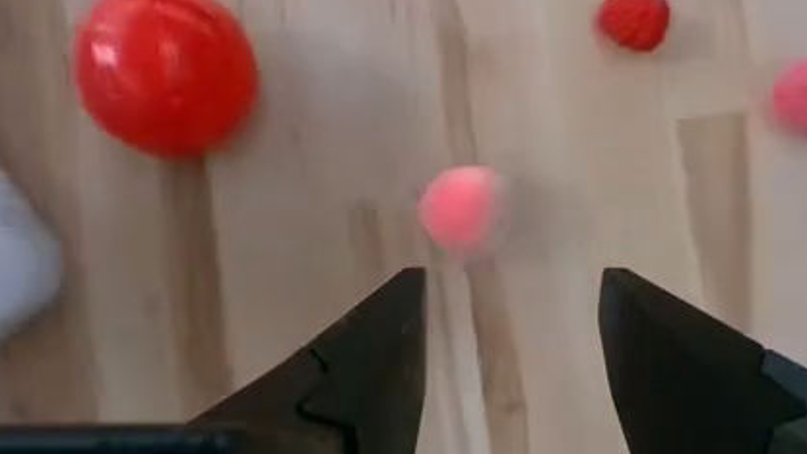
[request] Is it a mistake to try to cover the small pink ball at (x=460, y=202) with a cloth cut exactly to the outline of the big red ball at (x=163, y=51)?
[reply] No
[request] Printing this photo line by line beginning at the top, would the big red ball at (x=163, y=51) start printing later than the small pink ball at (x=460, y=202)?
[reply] No
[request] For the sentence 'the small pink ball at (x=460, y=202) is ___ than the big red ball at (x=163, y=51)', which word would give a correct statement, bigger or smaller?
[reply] Smaller
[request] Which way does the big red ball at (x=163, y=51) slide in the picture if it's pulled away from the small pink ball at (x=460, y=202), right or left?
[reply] Left
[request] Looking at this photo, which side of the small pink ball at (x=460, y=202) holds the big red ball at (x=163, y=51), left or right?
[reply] Left
